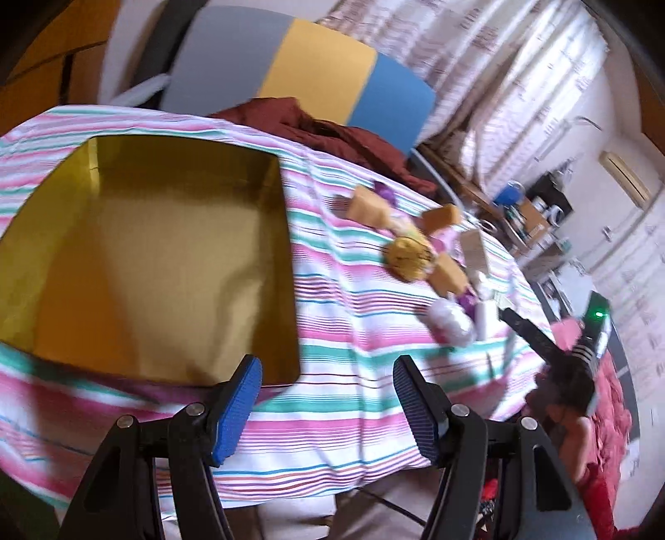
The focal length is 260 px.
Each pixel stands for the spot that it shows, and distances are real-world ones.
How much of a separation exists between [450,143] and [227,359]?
5.088 feet

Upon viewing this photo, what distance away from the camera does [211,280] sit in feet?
0.683

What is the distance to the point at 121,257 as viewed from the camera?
0.575 feet

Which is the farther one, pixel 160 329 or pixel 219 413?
pixel 160 329

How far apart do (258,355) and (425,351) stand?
0.598 ft

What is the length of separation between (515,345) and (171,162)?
1.978 ft

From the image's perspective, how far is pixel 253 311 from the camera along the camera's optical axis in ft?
0.688

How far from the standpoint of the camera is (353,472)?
0.165 metres

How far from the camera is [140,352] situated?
5.77 inches

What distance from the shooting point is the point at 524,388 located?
330mm

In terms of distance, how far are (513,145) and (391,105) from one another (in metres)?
1.053

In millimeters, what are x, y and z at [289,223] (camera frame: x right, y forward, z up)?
(-32, 210, 56)

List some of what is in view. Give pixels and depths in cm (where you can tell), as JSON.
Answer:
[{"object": "gold tin box", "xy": [50, 287]}, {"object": "striped tablecloth", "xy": [333, 316], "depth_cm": 23.7}]

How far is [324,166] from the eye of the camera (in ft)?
1.452

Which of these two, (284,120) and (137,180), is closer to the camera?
(137,180)

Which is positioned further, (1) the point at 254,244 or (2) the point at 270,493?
(1) the point at 254,244

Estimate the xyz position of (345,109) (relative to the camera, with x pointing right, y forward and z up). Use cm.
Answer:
(7.5, 84.0, 72.7)

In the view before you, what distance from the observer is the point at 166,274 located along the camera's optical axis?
0.191m
